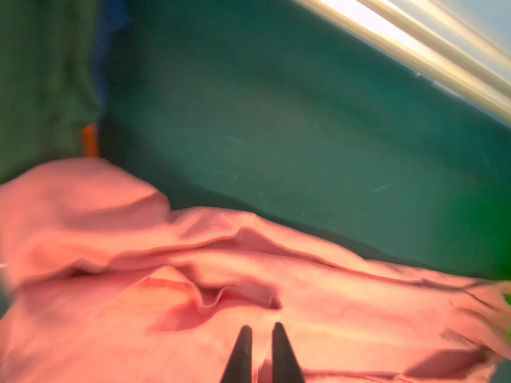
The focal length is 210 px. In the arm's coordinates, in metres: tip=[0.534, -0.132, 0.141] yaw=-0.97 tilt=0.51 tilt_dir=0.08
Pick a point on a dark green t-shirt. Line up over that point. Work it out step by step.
Dark green t-shirt: at (18, 83)
Going straight down, the gripper lands at: (230, 256)
Error right in the image ≈ -0.109 m
Error up in the image ≈ 0.104 m
Image right, in the arm's axes = (cos(yaw), sin(yaw)) = (cos(-0.97), sin(-0.97)) = (0.565, -0.825)
Image up, in the arm's axes = (-sin(yaw), cos(yaw)) = (0.825, 0.565)
Move = error right × image right + error up × image up = -0.109 × (0.565, -0.825) + 0.104 × (0.825, 0.565) = (0.024, 0.149) m
New position = tip + move = (0.534, -0.132) + (0.024, 0.149) = (0.558, 0.017) m
Distance to move = √(0.024² + 0.149²) = 0.151 m
Lined up to begin with (within 0.02 m)? 0.151 ≥ 0.02, so no
